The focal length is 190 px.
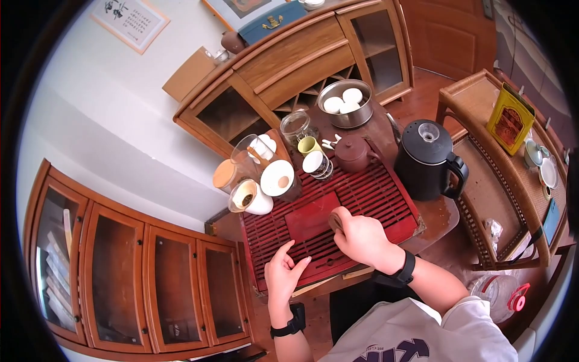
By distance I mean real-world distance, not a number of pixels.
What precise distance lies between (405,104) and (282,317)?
5.149 feet

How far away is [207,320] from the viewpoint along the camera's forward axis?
32.61 inches

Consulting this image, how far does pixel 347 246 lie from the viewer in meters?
0.305

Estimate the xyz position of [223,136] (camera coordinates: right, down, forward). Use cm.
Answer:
(-48.4, -38.5, 110.3)

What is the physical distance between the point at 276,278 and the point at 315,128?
0.448 metres

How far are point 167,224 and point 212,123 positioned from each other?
0.763 metres

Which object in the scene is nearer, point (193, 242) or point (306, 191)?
point (306, 191)

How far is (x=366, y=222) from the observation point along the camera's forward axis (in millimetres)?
301

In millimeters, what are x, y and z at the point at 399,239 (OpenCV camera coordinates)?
(201, 88, 319)

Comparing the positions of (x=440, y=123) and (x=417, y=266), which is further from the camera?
(x=440, y=123)

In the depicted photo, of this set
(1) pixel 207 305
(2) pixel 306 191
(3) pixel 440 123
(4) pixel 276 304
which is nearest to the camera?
(4) pixel 276 304

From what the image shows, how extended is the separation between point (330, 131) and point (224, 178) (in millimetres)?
365

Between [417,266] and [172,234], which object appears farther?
[172,234]

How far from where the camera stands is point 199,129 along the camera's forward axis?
911 mm

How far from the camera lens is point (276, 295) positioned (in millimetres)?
337

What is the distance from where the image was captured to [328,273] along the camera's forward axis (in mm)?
366

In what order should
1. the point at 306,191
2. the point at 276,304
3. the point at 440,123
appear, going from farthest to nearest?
the point at 440,123, the point at 306,191, the point at 276,304

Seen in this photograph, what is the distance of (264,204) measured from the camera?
17.53 inches

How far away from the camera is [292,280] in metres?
0.354

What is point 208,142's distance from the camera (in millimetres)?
1006

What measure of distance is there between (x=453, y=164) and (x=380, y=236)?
0.187m

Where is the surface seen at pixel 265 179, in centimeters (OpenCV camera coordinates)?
(-7.3, -3.7, 41.7)

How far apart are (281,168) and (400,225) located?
283mm
